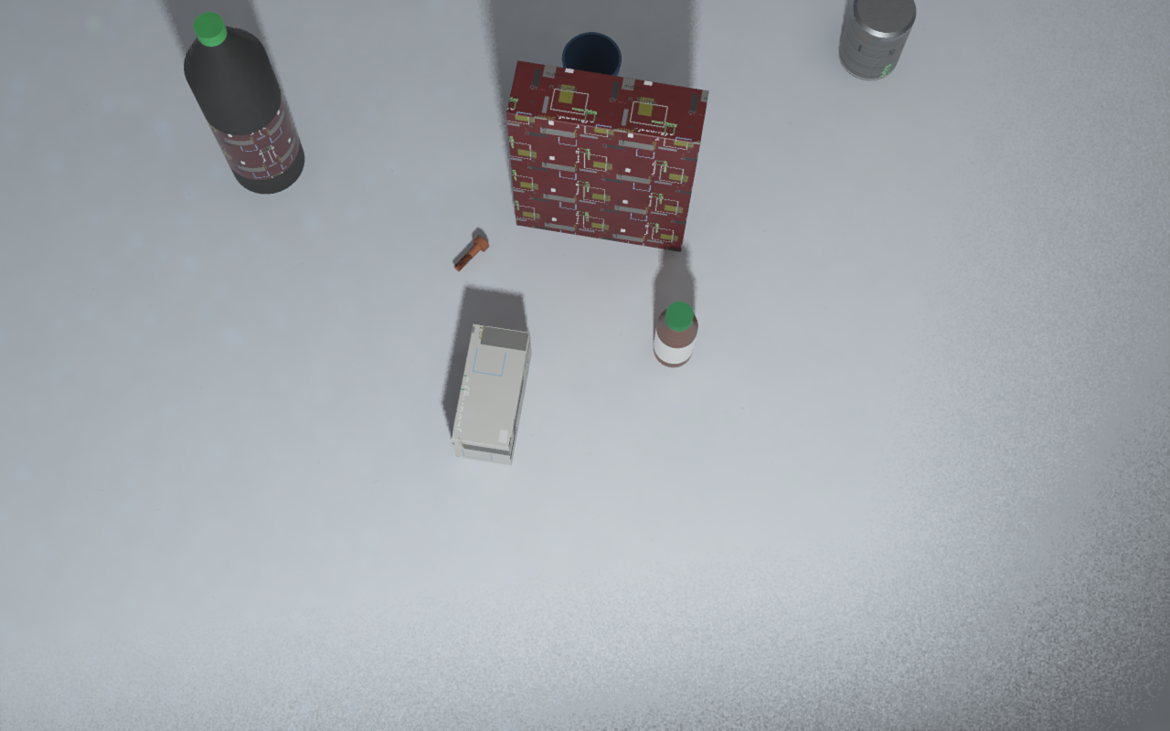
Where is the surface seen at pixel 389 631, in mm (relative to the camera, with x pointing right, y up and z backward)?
(-212, -289, -1638)

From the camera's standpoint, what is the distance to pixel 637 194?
164.4 centimetres

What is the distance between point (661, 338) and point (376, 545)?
389mm

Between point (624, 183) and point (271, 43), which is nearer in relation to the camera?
point (624, 183)

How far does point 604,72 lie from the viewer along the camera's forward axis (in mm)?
1798

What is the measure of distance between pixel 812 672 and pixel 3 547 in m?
0.90

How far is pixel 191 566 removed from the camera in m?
1.66

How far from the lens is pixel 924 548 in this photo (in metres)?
1.67

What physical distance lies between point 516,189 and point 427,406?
0.871 ft

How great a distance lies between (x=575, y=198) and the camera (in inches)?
66.27

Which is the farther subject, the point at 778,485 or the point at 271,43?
the point at 271,43

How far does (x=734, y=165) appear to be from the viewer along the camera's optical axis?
5.944 feet

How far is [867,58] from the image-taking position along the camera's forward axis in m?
1.79

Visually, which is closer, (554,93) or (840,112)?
(554,93)

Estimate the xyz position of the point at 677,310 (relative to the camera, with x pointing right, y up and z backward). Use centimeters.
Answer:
(10.0, 6.0, -163.0)

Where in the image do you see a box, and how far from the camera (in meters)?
(603, 154), 1.566 meters

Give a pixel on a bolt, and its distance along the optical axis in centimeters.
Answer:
[472,252], 175.9 centimeters

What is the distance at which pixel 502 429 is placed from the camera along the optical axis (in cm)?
162.8

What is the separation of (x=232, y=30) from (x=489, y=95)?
37.7 centimetres
